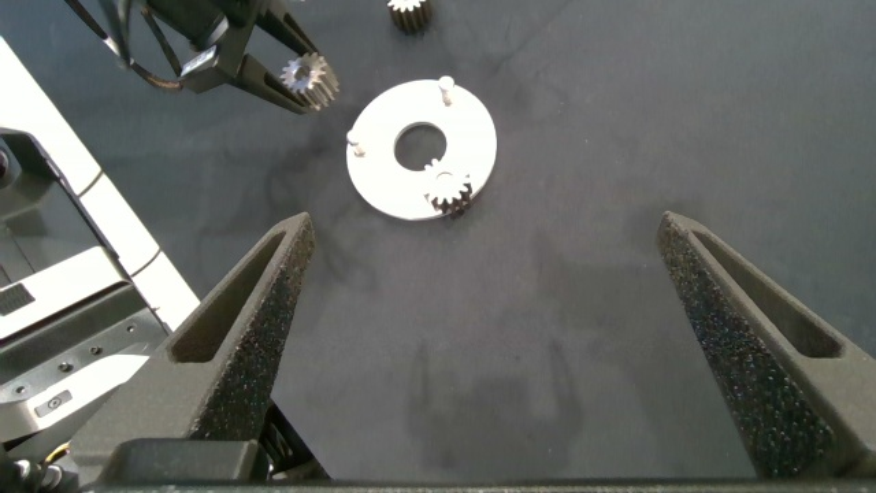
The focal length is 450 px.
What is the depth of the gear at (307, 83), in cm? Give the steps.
Real size: about 3.5 cm
Edge pixels: (296, 95), (326, 65)
Size in the image = sqrt((326 - 296)^2 + (95 - 65)^2) = 42 px
Depth = focal length * real size / size in the image = 450 * 3.5 / 42 = 37.5 cm
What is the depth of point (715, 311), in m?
0.10
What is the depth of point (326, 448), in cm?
35.4
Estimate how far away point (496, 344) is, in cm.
35.5
